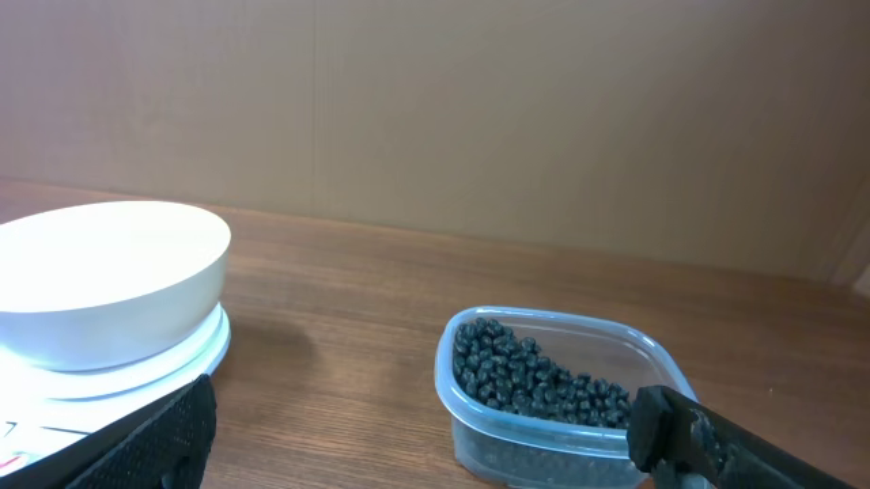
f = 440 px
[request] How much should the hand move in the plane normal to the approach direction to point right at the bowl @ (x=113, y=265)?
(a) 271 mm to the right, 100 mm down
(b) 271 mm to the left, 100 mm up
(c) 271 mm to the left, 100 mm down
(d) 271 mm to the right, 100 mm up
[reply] c
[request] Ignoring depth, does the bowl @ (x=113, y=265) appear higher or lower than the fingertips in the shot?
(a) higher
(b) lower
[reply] a
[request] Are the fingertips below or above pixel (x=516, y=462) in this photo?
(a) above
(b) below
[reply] a
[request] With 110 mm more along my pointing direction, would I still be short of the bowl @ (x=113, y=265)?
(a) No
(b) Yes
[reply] b
